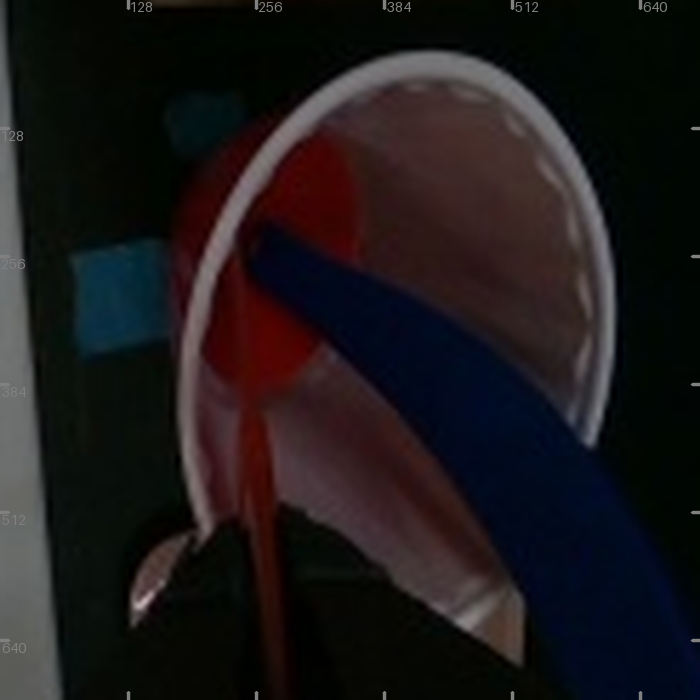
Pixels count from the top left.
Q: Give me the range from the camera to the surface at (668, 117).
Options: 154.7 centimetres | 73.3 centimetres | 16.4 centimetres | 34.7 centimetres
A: 34.7 centimetres
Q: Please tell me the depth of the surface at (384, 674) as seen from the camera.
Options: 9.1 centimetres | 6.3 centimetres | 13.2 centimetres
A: 9.1 centimetres
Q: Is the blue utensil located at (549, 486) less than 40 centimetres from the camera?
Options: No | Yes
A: Yes
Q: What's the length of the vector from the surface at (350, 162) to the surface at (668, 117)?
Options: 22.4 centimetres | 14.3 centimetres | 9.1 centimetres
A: 14.3 centimetres
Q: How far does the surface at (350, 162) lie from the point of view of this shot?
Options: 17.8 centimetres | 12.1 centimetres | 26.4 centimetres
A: 26.4 centimetres
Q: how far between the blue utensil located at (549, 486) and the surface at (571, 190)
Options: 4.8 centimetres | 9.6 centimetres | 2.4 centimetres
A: 4.8 centimetres
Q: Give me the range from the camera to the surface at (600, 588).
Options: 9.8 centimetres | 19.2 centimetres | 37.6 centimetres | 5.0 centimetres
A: 19.2 centimetres
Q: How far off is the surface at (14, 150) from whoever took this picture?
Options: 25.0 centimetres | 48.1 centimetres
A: 25.0 centimetres
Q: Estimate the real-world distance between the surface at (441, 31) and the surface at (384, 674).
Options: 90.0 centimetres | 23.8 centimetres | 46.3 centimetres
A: 23.8 centimetres
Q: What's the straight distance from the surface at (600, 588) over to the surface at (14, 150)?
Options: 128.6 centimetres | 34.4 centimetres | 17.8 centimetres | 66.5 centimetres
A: 17.8 centimetres
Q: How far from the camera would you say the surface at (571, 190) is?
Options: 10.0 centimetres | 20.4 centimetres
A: 20.4 centimetres
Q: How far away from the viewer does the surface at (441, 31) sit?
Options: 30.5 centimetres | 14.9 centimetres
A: 30.5 centimetres
